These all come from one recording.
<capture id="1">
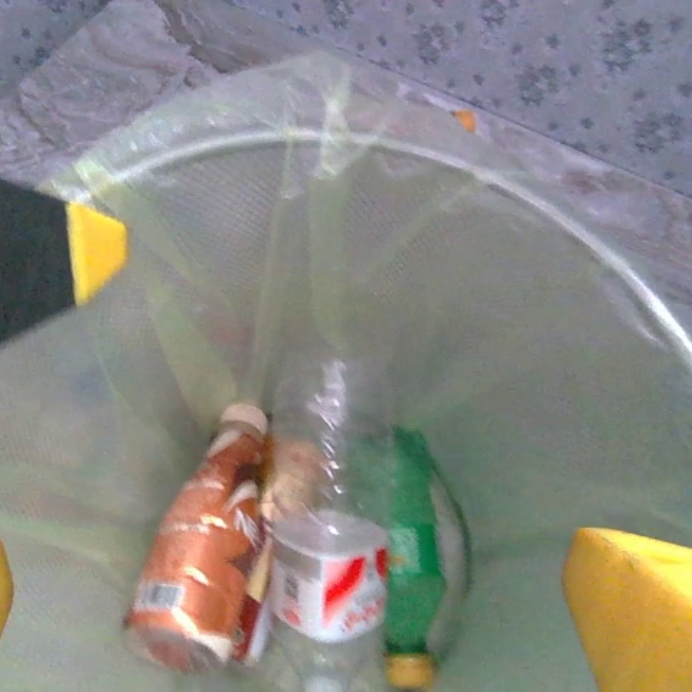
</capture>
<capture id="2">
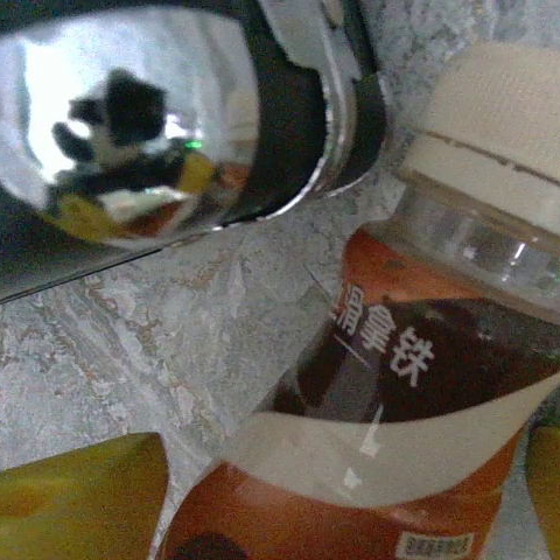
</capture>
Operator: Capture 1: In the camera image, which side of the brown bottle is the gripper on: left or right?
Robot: right
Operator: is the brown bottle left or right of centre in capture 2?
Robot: right
